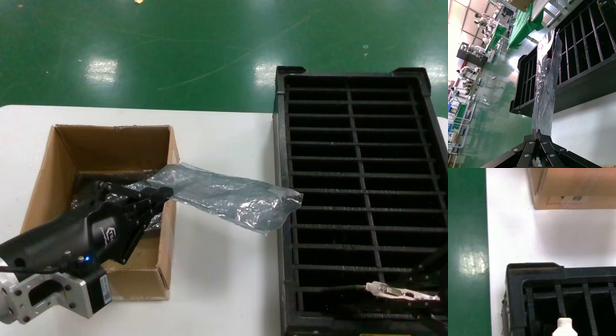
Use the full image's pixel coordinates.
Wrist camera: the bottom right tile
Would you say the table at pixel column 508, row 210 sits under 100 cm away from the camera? yes
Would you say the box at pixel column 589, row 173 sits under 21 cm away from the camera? no
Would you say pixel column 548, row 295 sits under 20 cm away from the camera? no
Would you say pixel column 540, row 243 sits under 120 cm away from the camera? yes
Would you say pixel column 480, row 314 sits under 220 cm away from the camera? yes
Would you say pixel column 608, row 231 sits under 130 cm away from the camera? yes
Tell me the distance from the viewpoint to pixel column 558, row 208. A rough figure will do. roughly 58 cm
